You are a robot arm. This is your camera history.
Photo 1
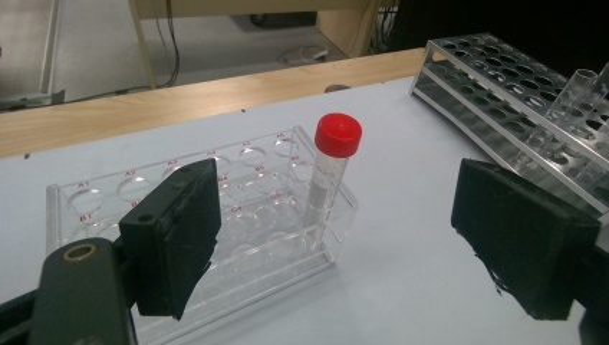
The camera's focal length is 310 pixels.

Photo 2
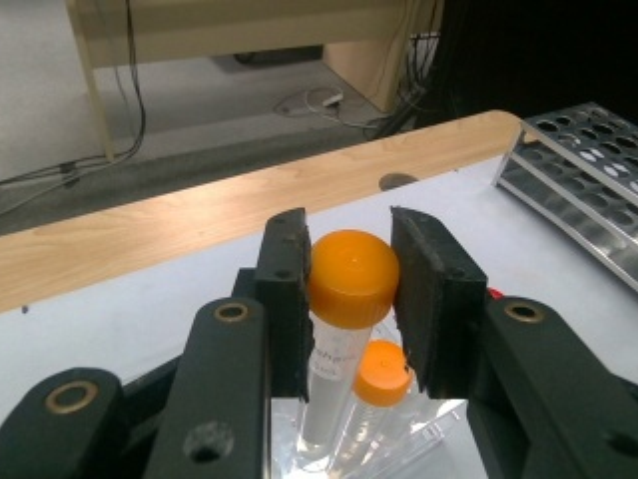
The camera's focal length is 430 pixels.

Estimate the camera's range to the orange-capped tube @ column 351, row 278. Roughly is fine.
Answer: 10 cm
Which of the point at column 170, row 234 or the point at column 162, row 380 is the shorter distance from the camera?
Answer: The point at column 162, row 380
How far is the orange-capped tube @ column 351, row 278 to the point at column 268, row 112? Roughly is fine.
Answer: 186 cm
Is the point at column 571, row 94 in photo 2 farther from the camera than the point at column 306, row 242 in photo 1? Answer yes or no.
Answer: Yes
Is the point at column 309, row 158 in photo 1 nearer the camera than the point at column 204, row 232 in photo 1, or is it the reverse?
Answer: The point at column 204, row 232 in photo 1
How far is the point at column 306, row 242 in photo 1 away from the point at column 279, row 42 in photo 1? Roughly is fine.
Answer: 203 cm
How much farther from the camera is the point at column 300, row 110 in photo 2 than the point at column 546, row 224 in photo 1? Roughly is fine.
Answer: 183 cm
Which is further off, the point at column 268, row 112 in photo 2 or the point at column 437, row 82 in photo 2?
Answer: The point at column 268, row 112 in photo 2
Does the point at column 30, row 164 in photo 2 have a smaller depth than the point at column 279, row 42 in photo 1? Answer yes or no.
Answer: Yes
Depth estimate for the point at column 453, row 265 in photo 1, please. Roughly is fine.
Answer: 25 cm
